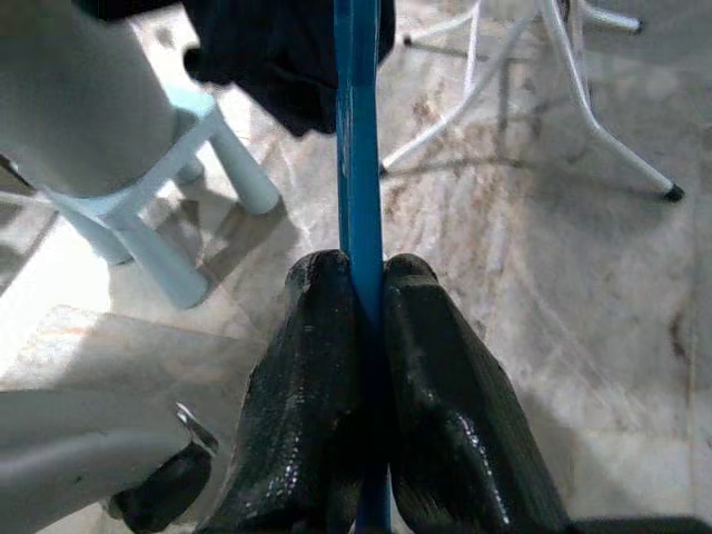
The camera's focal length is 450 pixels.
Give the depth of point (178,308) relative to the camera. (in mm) 964
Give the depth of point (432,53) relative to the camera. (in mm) 1263
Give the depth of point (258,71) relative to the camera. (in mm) 290
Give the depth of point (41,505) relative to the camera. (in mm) 315
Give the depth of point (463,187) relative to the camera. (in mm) 1005
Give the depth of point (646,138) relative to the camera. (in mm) 975
